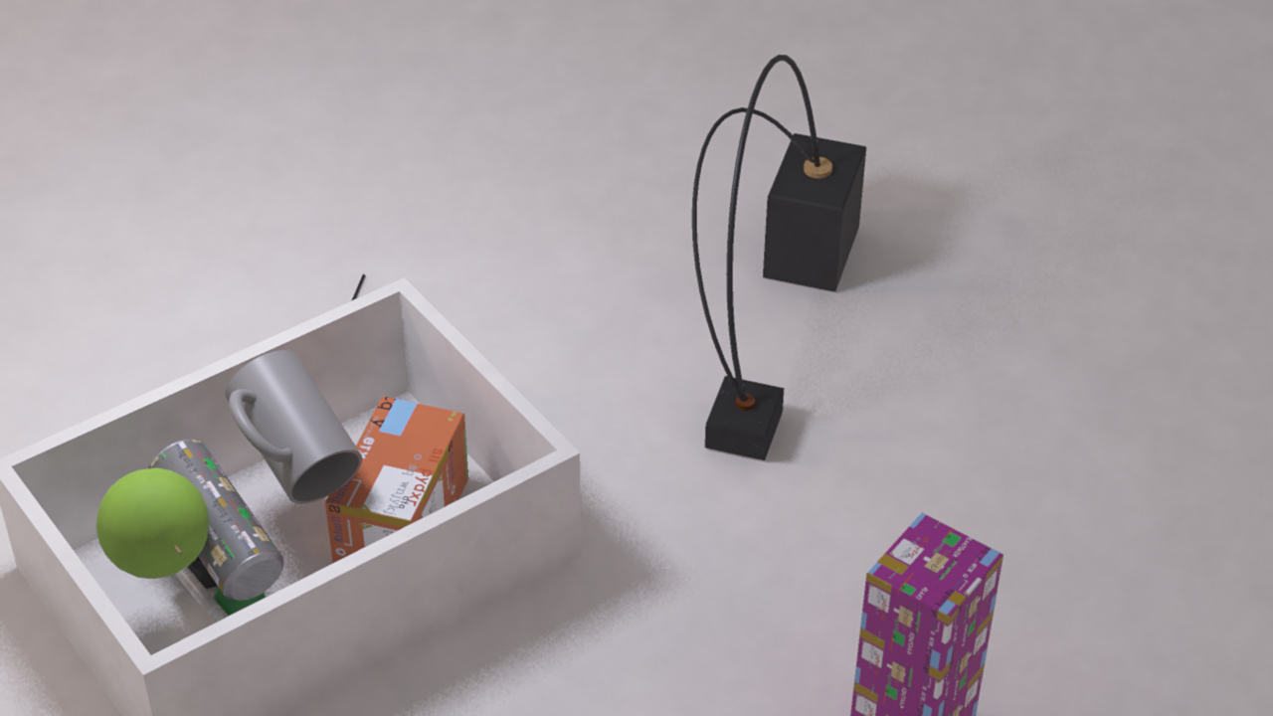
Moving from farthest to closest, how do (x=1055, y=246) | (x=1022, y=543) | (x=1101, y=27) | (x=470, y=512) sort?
(x=1101, y=27), (x=1055, y=246), (x=1022, y=543), (x=470, y=512)

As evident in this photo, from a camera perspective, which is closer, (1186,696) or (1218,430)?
(1186,696)

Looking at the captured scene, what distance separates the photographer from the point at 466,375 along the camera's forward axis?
1.862 m

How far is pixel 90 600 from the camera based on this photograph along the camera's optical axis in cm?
165.4

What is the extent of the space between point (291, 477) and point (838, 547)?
45.4 cm

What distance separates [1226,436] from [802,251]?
41.3cm

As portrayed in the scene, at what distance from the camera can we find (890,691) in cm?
162.7

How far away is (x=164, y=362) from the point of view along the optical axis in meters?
2.018

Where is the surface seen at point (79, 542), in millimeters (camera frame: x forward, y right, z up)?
(1846, -457, -151)

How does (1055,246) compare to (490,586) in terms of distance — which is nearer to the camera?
(490,586)

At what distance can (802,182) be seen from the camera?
2.053 metres

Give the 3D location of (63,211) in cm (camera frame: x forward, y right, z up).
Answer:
(217.4, -55.3, 14.2)

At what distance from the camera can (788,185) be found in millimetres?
2049

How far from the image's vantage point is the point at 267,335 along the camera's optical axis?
2.045 m

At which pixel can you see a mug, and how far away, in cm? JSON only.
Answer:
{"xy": [292, 427], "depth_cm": 174.2}

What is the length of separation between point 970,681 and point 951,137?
2.539ft

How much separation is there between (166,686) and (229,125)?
0.807 metres

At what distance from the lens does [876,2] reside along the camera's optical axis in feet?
8.026
